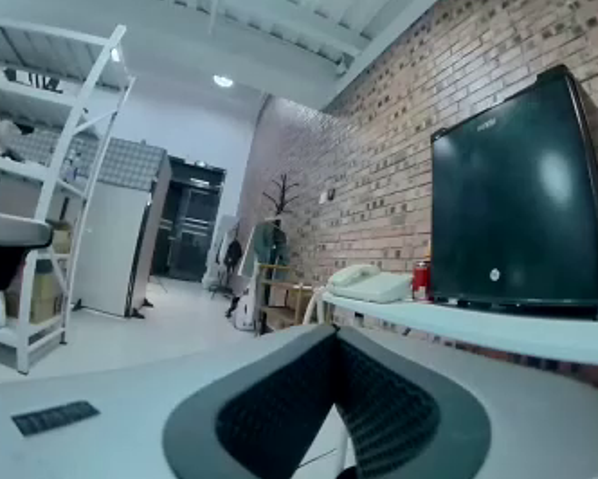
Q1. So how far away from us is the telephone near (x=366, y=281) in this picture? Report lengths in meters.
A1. 0.733 meters or so.

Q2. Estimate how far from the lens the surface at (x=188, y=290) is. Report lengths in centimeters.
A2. Somewhere near 523.2 centimeters.

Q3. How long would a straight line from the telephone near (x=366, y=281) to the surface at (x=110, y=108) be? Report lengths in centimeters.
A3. Estimated: 220.9 centimeters.

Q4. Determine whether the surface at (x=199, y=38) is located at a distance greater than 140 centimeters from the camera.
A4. yes

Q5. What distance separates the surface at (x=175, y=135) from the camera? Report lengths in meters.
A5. The depth is 4.948 meters.

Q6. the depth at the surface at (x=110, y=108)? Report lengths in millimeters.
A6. The surface at (x=110, y=108) sits about 1764 millimeters away.

